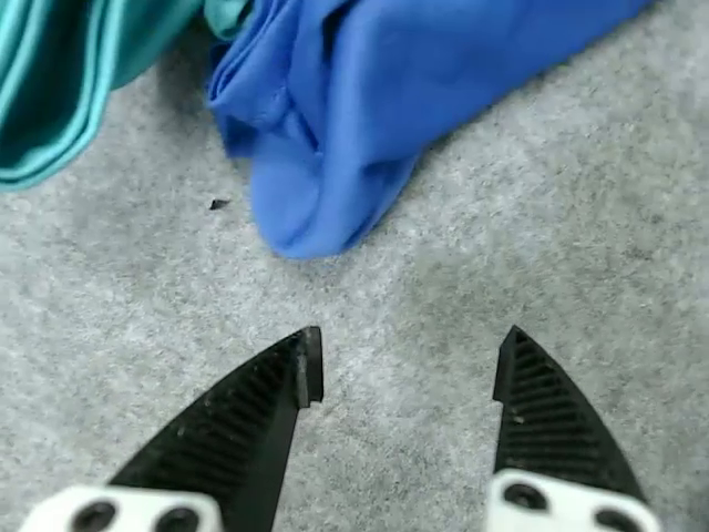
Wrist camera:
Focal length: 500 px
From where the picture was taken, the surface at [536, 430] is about 9.2 cm away.
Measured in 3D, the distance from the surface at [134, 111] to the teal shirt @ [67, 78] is 6.2 cm.
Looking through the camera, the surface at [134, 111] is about 16.5 cm away.
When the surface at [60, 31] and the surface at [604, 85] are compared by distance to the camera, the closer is the surface at [60, 31].
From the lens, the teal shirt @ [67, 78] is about 10.4 cm away.
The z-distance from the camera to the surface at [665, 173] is 17.3 cm.
